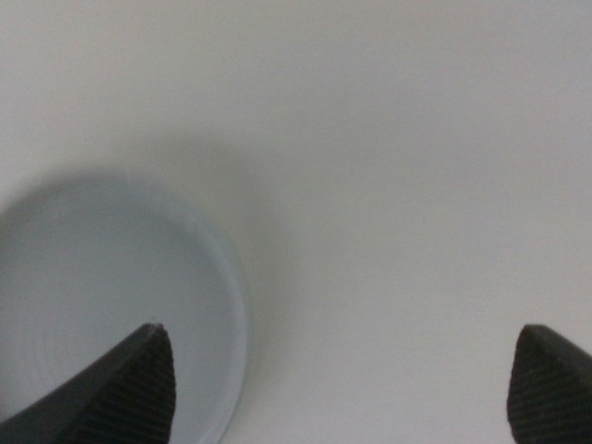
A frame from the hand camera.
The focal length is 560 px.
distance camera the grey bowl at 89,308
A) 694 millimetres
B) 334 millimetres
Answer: B)
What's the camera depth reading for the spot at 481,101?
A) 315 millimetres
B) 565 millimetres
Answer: A)
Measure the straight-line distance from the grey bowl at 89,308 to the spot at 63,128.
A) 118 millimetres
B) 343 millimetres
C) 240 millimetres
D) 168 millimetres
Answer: A)
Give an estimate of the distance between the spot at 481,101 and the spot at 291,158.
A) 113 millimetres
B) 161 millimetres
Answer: A)
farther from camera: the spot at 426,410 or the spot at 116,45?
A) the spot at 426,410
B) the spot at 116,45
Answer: B)
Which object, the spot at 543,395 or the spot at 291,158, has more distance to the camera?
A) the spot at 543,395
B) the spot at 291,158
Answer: B)
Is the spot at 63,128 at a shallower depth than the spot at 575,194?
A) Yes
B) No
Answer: B)
